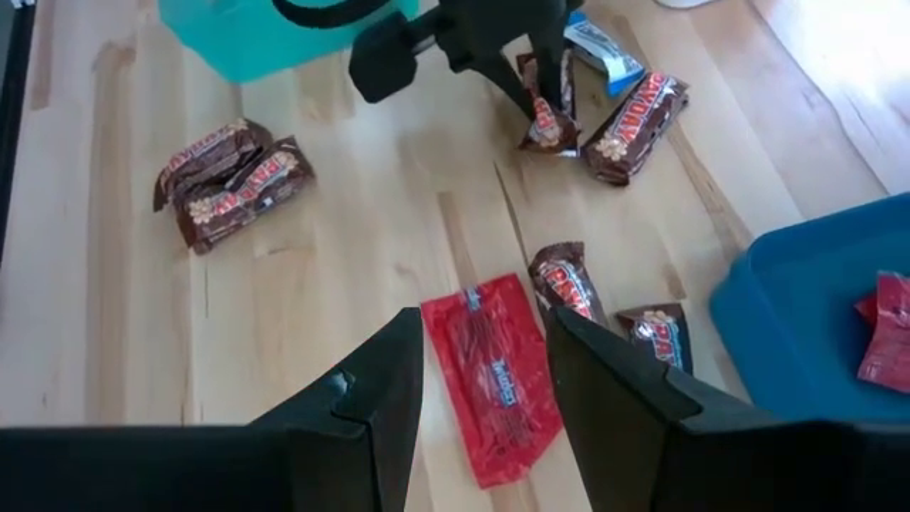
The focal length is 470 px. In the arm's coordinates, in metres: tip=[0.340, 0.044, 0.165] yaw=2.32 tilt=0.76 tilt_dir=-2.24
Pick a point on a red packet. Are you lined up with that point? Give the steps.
Red packet: at (489, 371)
Spot straight below the gripper: (517, 397)
Error right in the picture ≈ -0.015 m
Error up in the picture ≈ 0.014 m
Picture right, in the arm's axes = (cos(yaw), sin(yaw)) = (cos(2.32), sin(2.32)) = (-0.681, 0.732)
Picture up, in the arm's axes = (-sin(yaw), cos(yaw)) = (-0.732, -0.681)
Move = error right · picture right + error up · picture up = -0.015 · (-0.681, 0.732) + 0.014 · (-0.732, -0.681) = (0.000, -0.021) m
New position = tip + move = (0.340, 0.044) + (0.000, -0.021) = (0.340, 0.023) m
Distance to move = √(0.000² + (-0.021)²) = 0.021 m
Lined up (within 0.02 m)? 0.021 ≥ 0.02, so no
